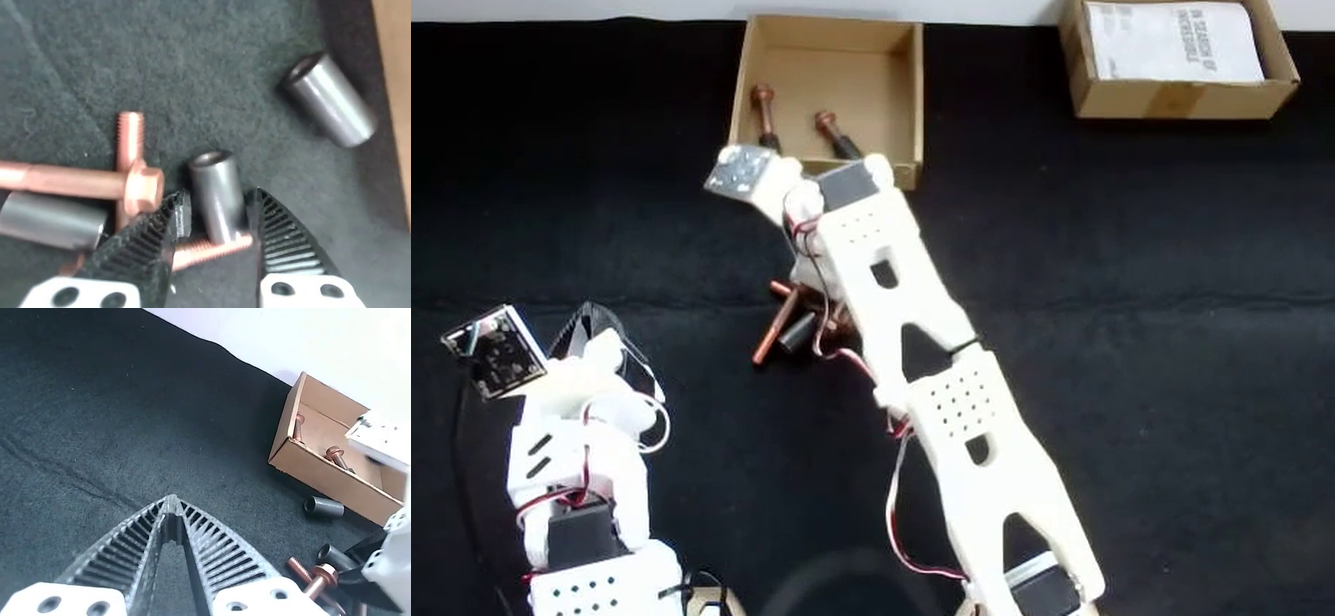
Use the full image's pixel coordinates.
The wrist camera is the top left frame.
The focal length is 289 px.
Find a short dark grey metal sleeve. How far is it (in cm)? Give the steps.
Pixel: (220, 204)
Edge pixels: (209, 151), (227, 242)
Size in pixels = √((227 − 209)² + (242 − 151)²) = 93 px
True size ≈ 3.7 cm
Distance from the camera = focal length × true size ÷ size in pixels = 289 × 3.7 ÷ 93 = 11.5 cm
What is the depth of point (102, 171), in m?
0.109
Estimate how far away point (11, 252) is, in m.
0.124
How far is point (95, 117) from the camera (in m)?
0.111
